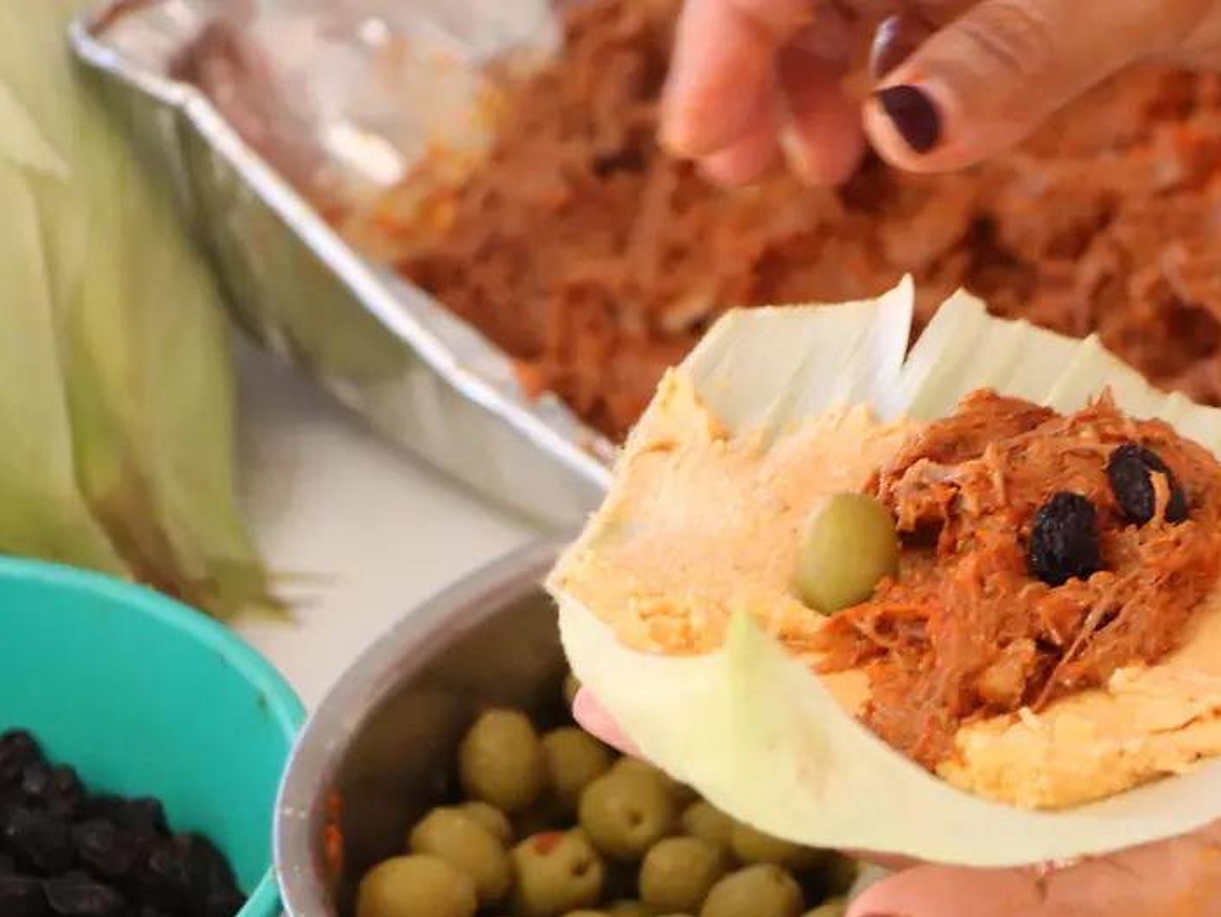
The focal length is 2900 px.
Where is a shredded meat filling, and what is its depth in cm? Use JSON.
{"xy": [994, 583], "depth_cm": 52.5}
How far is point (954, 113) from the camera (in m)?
0.580
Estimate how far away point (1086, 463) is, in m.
0.546
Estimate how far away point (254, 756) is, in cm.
62.8
